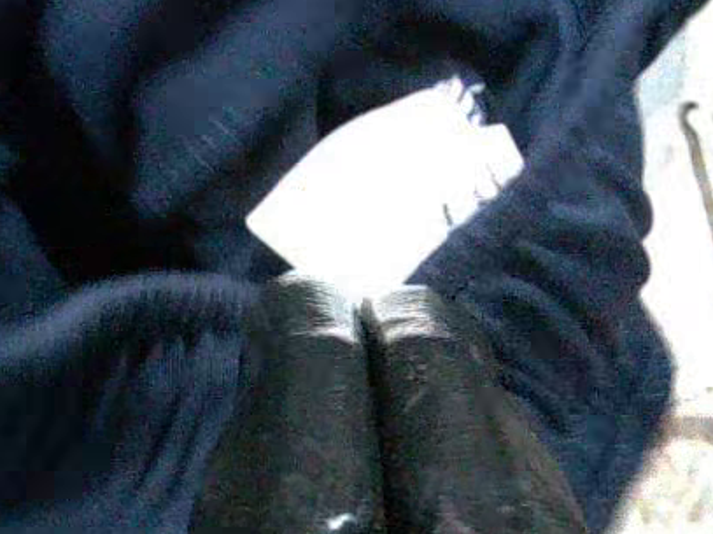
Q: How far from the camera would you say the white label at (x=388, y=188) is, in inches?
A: 4.7 in, roughly.
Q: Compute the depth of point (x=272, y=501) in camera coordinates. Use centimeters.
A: 5.4 cm, roughly.
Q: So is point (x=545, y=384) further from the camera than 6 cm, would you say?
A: Yes
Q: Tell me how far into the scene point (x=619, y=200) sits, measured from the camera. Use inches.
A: 4.7 in or so.
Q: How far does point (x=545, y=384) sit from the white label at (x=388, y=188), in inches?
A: Estimated: 1.6 in.
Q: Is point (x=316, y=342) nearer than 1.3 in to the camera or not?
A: No
